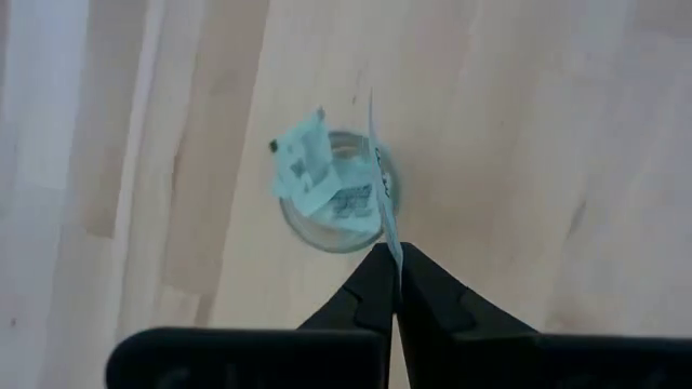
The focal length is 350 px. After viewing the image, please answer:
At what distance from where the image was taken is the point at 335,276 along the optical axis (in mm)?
259

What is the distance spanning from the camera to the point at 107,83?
0.27 m

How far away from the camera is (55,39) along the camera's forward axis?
0.28m

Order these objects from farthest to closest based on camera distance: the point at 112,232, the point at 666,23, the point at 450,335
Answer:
1. the point at 112,232
2. the point at 666,23
3. the point at 450,335

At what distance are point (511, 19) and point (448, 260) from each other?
0.563 ft

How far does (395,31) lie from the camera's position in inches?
9.68

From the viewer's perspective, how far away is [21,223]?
0.946 ft

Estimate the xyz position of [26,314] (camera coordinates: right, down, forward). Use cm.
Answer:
(-27.1, 9.8, 29.2)

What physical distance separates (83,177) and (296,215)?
0.588 ft

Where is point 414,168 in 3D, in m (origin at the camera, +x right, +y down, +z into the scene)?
(0.047, -0.022, 0.249)

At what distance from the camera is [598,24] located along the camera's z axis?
9.05 inches

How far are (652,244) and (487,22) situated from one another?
188 mm

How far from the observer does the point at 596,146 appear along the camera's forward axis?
234 mm

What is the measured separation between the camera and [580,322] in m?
0.24

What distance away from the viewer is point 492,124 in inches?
9.51

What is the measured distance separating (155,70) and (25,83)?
0.11m

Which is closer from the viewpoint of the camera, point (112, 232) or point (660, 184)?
point (660, 184)

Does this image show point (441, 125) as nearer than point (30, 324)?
Yes

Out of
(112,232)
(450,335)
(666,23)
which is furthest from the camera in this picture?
(112,232)

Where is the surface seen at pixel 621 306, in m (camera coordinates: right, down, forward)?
(0.187, 0.074, 0.238)

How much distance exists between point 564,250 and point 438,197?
9.4cm

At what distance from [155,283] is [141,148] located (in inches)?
4.23

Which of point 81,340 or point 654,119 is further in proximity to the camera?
point 81,340
